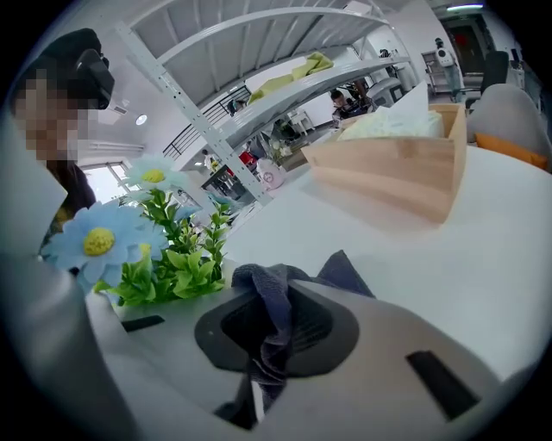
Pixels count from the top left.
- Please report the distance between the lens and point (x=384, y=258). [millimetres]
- 100 mm
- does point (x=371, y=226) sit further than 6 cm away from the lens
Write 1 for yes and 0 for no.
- 1
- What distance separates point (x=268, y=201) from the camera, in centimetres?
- 50.8 cm
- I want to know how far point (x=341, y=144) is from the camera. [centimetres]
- 14.1 cm
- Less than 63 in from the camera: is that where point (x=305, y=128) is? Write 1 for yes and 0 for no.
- 0
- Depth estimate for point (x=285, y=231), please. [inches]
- 8.9 in
